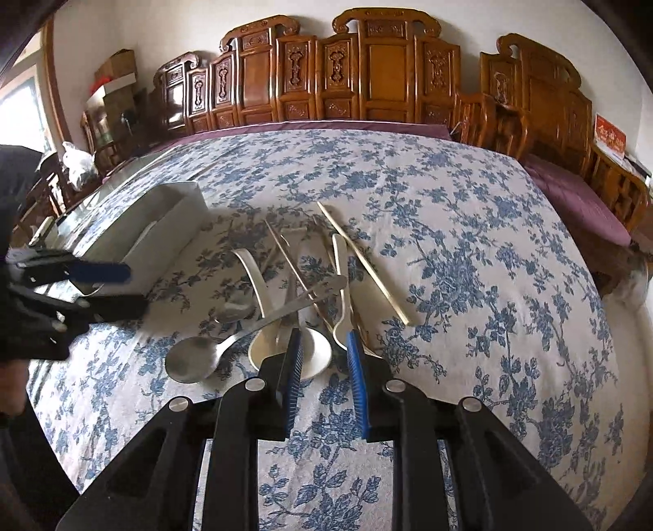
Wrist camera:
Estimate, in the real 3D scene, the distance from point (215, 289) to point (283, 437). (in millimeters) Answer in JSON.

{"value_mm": 196}

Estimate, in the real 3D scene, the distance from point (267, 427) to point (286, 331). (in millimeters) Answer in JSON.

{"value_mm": 125}

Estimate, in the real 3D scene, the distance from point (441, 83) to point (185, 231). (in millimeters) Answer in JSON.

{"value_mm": 1219}

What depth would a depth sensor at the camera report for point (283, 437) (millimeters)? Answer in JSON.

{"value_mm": 65}

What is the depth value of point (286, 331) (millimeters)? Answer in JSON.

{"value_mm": 189}

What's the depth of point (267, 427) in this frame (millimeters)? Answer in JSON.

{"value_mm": 65}

